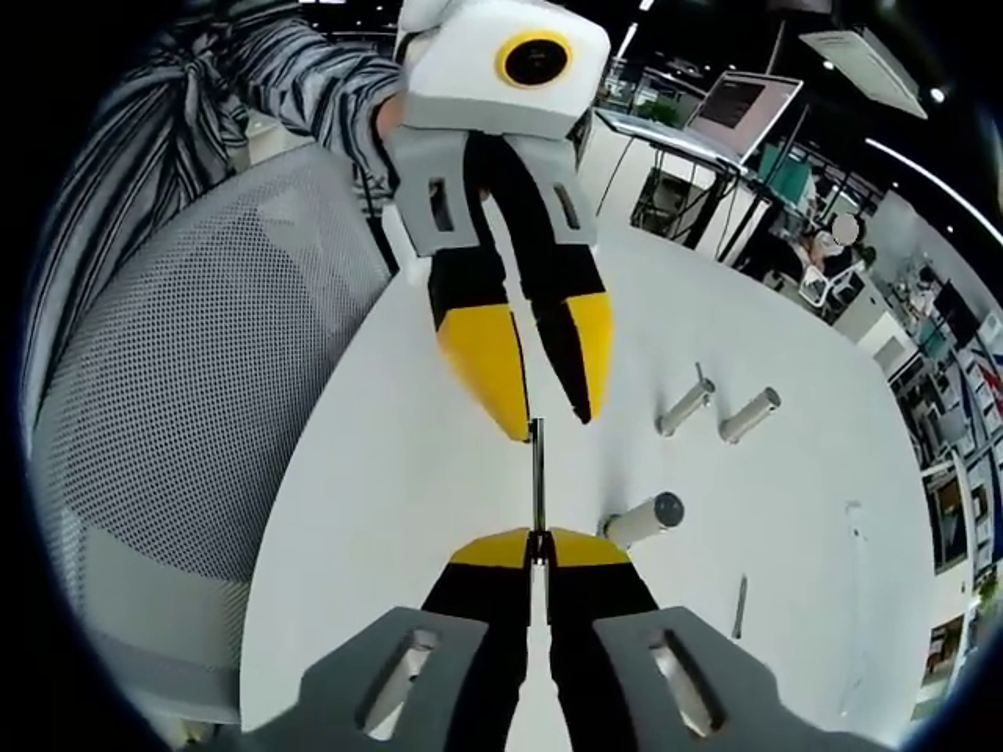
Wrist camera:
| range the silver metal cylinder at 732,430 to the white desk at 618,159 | 1.857 m |
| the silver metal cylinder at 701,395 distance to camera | 0.207 m |
